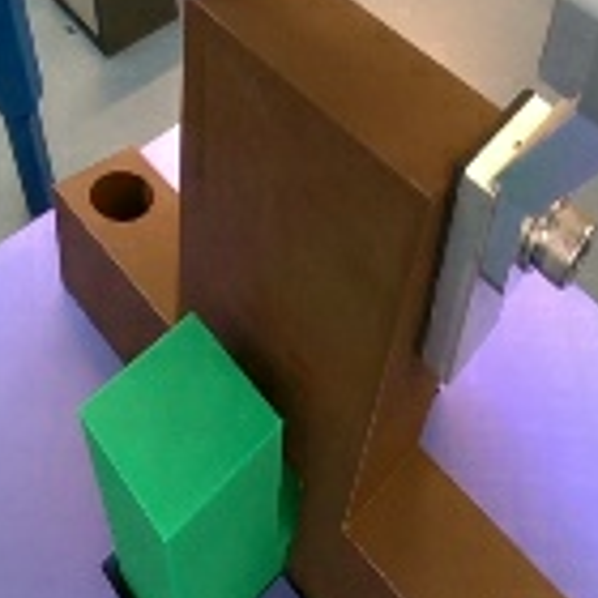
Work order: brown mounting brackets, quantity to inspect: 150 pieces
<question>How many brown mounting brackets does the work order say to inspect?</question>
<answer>150 pieces</answer>
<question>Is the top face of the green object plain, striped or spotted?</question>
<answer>Plain</answer>
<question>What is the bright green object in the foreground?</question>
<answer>It is a block with flat sides and a flat top.</answer>
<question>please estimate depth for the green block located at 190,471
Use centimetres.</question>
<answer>12.9</answer>
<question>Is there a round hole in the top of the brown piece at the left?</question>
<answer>Yes, there is.</answer>
